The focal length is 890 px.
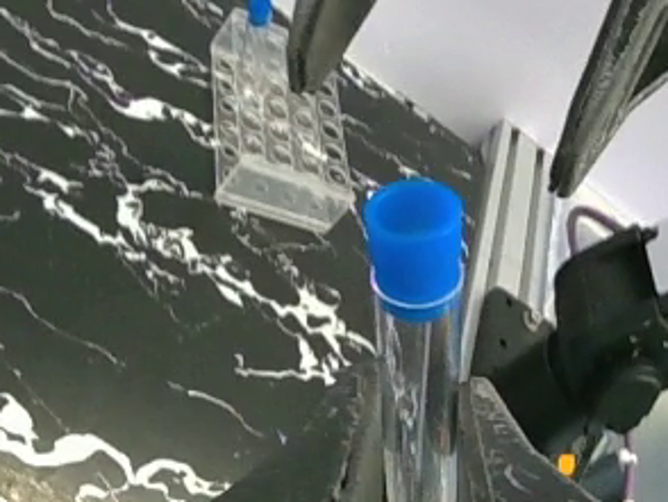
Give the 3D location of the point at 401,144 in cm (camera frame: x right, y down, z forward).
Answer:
(5.1, -7.9, 66.5)

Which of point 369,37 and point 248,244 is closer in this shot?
point 248,244

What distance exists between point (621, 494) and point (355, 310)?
21.6 centimetres

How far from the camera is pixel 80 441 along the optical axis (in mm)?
396

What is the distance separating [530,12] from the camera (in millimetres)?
708

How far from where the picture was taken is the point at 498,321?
0.591 metres

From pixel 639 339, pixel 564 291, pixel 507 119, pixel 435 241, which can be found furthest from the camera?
pixel 507 119

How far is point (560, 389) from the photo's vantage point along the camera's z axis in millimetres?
490

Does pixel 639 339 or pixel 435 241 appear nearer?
pixel 435 241

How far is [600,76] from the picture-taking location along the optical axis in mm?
153

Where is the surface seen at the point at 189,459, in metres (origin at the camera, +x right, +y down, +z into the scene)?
(-0.066, 0.097, 0.418)

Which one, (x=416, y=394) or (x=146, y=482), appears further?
(x=146, y=482)

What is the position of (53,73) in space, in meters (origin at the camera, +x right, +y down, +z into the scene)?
(-0.153, -0.097, 0.512)

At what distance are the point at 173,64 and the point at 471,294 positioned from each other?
245 millimetres

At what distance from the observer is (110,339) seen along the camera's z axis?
1.421ft

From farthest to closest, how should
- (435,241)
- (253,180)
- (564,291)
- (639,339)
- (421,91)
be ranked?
(421,91) → (253,180) → (564,291) → (639,339) → (435,241)

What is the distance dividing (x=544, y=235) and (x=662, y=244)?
25.4 centimetres

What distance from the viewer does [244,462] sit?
17.07 inches

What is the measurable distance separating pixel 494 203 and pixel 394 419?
22.50 inches

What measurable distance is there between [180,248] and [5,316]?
10.5 cm

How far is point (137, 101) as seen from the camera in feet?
1.757

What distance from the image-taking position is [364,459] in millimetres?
113

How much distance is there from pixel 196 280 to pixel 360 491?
1.279 feet
